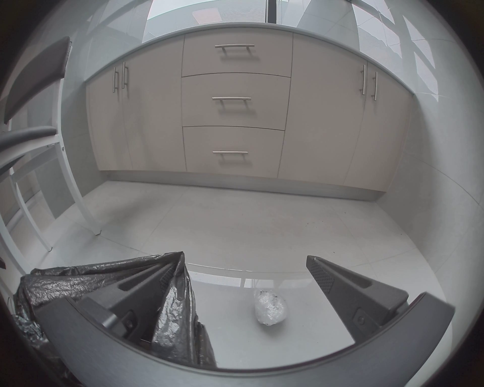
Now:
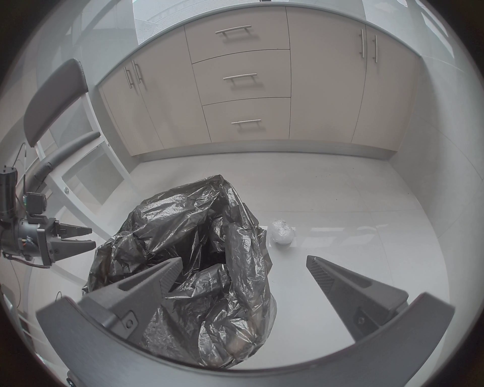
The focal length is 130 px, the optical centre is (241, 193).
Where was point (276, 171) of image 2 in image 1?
[260, 216]
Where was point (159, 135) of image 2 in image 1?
[131, 153]
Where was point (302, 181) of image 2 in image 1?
[292, 229]
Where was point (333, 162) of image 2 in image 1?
[323, 206]
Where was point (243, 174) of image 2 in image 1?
[219, 215]
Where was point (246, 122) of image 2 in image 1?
[230, 153]
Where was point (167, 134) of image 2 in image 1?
[139, 153]
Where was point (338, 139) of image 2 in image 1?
[330, 181]
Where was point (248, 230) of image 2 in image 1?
moved
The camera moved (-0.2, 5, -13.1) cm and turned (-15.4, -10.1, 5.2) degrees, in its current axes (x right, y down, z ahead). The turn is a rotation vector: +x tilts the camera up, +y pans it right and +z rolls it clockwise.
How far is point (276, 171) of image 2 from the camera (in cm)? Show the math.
Same point in image 1: (260, 216)
Lens distortion: small
Without the rotation = (260, 216) rotated by (15.4, 10.1, -5.2) degrees = (285, 178)
Disparity in x = 285 - 276 = 9 px, too small to triangulate
Depth: about 66.2 cm
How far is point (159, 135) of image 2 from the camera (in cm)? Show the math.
Same point in image 1: (131, 153)
Lens distortion: too large to triangulate
Depth: about 75.5 cm
